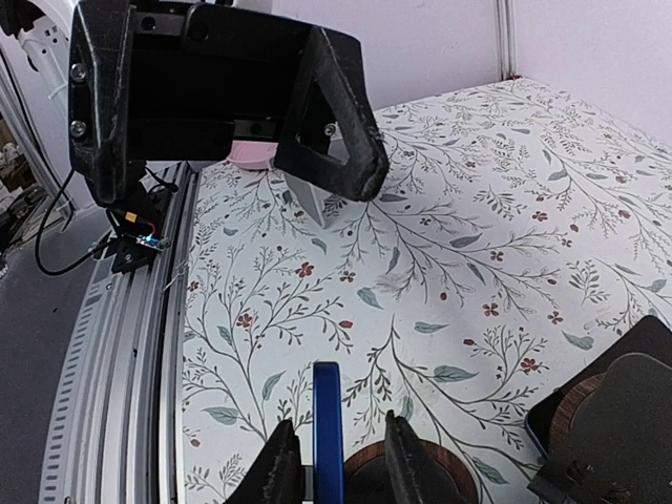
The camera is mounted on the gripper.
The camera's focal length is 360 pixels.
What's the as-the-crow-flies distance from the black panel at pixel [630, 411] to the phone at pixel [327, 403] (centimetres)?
~15.2 centimetres

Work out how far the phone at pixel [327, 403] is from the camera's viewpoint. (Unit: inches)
~3.5 inches

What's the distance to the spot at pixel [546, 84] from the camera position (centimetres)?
~59.9 centimetres

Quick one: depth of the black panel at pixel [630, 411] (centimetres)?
~12.0 centimetres

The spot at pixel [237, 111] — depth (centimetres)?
~14.3 centimetres

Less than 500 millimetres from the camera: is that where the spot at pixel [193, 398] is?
yes

